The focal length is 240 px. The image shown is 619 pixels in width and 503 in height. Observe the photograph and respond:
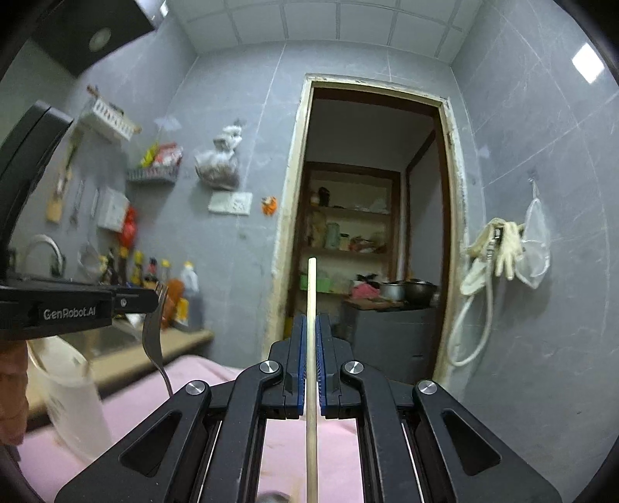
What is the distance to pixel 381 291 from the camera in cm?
149.0

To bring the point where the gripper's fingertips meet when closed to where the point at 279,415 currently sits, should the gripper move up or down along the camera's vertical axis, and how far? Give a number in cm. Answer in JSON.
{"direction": "down", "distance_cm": 1.7}

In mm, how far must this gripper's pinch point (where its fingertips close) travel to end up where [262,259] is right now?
745

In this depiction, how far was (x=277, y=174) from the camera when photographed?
88.4 centimetres

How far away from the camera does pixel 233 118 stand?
92.1cm

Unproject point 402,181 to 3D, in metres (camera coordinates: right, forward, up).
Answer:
(0.904, 2.035, 0.727)

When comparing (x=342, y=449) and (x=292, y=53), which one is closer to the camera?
(x=342, y=449)

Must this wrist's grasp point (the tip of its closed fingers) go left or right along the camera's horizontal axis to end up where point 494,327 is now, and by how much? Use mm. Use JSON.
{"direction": "right", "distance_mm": 695}

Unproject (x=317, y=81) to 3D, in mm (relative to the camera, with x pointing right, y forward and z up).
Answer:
(52, 937, 876)

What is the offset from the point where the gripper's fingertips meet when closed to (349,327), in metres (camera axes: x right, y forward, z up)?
(0.236, 1.134, -0.345)

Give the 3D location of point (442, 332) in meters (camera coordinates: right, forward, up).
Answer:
(0.567, 0.843, -0.311)

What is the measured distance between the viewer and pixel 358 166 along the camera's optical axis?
2.155 metres

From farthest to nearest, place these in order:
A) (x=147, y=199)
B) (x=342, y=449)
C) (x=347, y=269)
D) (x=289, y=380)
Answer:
1. (x=347, y=269)
2. (x=147, y=199)
3. (x=342, y=449)
4. (x=289, y=380)

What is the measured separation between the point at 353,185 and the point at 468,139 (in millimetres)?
1437

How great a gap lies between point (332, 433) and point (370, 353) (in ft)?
2.976

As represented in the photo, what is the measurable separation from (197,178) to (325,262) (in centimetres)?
148.0

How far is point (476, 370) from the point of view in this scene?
0.695m

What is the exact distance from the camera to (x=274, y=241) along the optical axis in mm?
860

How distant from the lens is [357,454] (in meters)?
0.251

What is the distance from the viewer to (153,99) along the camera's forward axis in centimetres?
82.2

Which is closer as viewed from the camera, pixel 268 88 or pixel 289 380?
pixel 289 380

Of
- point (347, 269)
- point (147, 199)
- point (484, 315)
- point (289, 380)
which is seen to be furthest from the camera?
point (347, 269)

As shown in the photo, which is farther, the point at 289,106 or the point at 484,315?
the point at 289,106

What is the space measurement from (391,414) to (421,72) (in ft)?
4.894

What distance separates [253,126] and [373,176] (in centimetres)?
152.1

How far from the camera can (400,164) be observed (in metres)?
2.034

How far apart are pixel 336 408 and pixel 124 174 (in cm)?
119.8
